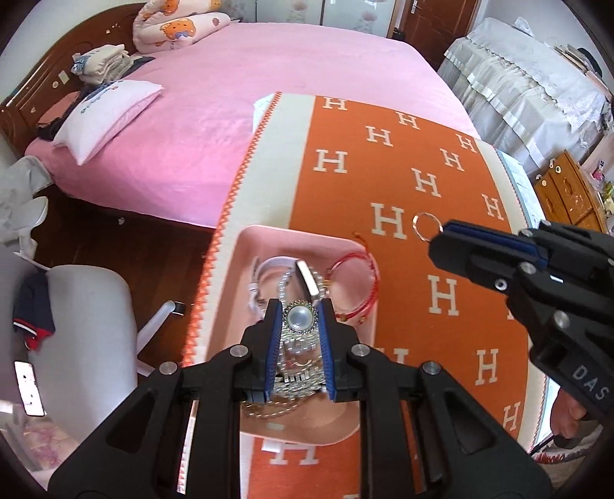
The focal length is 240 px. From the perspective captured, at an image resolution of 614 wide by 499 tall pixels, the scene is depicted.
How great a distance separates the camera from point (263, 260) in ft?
0.788

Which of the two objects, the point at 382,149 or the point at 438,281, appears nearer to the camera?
the point at 438,281

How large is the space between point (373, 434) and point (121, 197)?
0.881 metres

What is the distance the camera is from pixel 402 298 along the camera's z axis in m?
0.238

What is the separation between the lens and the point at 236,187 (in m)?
0.291

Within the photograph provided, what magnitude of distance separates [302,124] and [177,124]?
1.439 ft

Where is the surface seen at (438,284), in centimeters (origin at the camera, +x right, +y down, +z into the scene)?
(16.4, 5.2, 24.7)

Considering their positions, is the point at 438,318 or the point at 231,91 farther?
the point at 231,91

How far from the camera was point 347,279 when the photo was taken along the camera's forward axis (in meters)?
0.234

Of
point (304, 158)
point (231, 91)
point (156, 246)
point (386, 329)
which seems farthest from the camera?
point (156, 246)

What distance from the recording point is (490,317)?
0.228 m

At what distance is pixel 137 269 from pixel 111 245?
10.03 inches

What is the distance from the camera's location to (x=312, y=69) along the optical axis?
0.758 m

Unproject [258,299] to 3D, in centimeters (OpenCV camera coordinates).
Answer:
(-3.9, 5.3, 21.0)

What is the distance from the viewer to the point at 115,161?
51.4 centimetres

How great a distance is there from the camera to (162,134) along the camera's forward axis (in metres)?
0.542

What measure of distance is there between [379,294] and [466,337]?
131 mm

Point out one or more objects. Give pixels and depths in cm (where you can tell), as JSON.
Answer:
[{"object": "orange blanket", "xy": [422, 184], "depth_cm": 31.9}, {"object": "pink jewelry tray", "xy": [246, 246], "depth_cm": 22.4}, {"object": "red string bracelet", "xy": [359, 284]}, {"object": "ring", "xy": [426, 227]}, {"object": "pink bed", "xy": [294, 67], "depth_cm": 76.4}, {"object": "round pearl brooch", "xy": [300, 318], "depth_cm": 12.8}]
